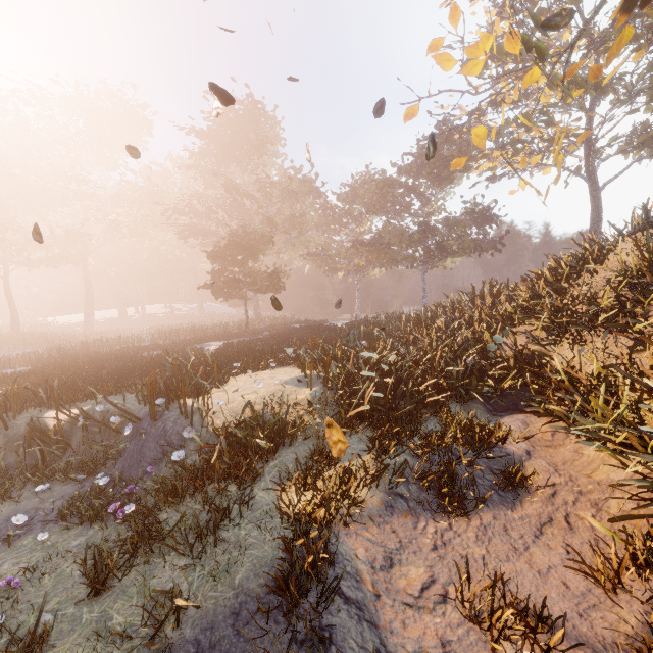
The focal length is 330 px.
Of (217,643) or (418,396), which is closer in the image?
(217,643)

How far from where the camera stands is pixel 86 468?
811 cm

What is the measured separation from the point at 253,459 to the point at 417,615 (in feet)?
11.6

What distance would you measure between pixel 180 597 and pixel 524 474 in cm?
569

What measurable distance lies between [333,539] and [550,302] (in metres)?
9.70

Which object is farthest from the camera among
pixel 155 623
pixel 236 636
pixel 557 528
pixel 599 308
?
pixel 599 308

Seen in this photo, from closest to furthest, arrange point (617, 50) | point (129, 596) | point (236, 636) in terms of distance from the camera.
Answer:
1. point (236, 636)
2. point (129, 596)
3. point (617, 50)

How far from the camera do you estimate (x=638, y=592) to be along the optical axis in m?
3.61

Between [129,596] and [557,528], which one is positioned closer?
[129,596]

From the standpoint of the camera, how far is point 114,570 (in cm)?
469

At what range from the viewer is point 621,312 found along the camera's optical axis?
8156mm

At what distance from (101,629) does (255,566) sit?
5.75ft

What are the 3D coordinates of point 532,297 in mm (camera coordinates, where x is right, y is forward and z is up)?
(6754, 10727, 955)

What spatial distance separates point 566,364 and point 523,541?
18.3 feet

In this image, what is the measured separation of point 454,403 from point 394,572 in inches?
217

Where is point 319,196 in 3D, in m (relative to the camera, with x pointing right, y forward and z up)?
(-0.82, 40.38, 16.09)

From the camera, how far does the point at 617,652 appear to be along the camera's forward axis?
3.23 meters

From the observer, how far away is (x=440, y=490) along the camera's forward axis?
569 cm

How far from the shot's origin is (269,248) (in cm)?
2767

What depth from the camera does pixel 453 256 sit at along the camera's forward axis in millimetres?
31672

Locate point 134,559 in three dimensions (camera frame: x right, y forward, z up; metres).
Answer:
(-2.69, 4.57, -3.27)

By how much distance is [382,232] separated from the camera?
130 feet

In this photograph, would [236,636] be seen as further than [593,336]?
No
